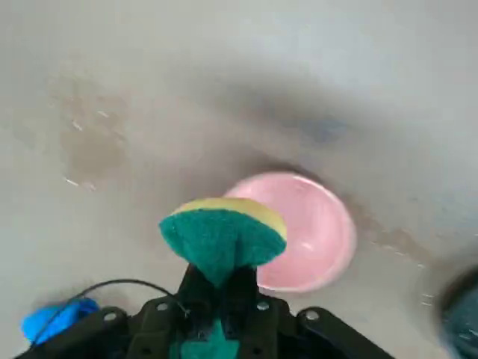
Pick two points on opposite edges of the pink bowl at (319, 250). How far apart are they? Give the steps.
Actual size ≈ 12.9 cm
Edges: (275, 172), (318, 287)
Size in the image = √((318 − 275)² + (287 − 172)²) = 123 px
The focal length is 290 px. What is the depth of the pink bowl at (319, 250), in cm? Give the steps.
Distance from the camera = focal length × actual size / size in the image = 290 × 12.9 / 123 = 30.4 cm
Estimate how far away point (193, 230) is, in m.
0.131
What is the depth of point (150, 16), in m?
0.289
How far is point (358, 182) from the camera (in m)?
0.312
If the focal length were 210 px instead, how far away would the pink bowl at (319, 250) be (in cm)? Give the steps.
Distance from the camera = focal length × actual size / size in the image = 210 × 12.9 / 123 = 22.0 cm
